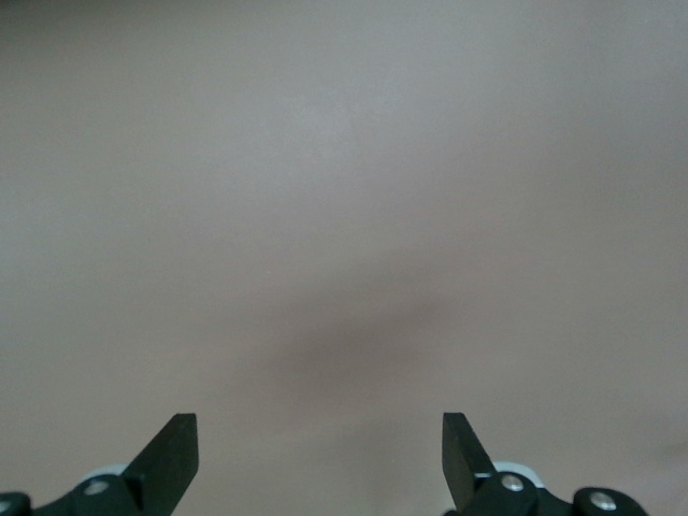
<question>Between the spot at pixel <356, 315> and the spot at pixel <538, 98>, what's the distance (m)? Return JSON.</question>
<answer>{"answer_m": 0.382}</answer>
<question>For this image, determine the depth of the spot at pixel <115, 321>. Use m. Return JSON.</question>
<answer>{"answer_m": 0.593}</answer>
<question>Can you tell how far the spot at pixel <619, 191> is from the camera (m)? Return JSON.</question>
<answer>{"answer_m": 0.573}</answer>
